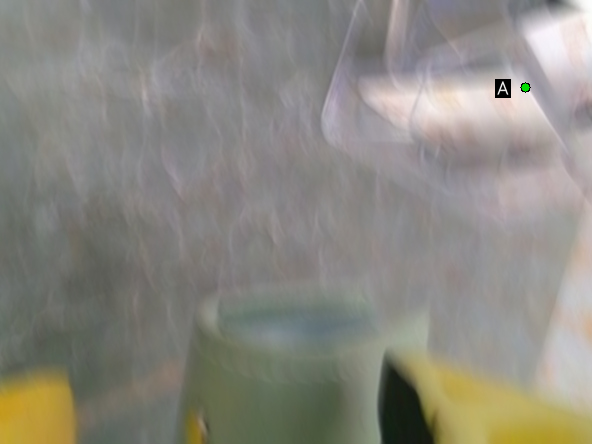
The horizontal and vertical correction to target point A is 0.094 metres to the right and 0.015 metres up.
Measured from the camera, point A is 0.183 metres away.
